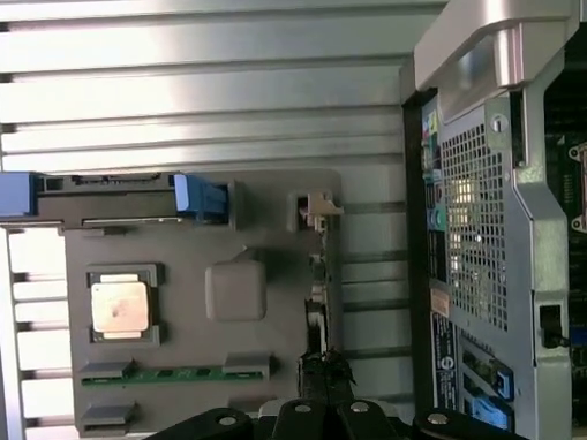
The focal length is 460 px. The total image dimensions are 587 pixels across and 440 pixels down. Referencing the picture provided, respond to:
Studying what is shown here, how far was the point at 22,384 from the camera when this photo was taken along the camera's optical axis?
0.368 meters

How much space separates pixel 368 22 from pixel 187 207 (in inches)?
9.77

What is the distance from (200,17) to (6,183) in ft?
0.734

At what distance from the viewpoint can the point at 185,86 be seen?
0.369 meters

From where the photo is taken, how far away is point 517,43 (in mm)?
205

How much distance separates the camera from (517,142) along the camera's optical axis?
217 millimetres

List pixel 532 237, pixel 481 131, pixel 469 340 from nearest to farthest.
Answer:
pixel 532 237 → pixel 481 131 → pixel 469 340

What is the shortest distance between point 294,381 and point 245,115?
0.718 feet

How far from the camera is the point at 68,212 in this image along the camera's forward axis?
0.212m

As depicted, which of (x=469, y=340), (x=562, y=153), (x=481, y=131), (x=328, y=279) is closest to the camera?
(x=481, y=131)

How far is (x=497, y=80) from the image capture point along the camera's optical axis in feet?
0.702

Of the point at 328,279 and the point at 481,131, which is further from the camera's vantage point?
the point at 328,279

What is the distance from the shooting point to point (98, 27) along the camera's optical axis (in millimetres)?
369

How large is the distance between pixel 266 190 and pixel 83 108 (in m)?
0.162

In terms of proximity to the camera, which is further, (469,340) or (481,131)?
(469,340)

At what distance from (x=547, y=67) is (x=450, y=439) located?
0.624ft

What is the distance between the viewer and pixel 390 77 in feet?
1.205

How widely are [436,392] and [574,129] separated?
23.4cm

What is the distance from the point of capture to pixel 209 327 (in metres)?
0.362

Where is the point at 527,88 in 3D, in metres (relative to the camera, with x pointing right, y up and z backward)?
(0.112, 0.063, -0.215)

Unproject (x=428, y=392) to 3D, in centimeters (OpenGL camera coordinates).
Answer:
(10.8, -13.8, -35.6)

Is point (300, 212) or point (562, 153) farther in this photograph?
point (562, 153)

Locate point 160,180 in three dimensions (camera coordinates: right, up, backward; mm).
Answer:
(-62, 18, -213)
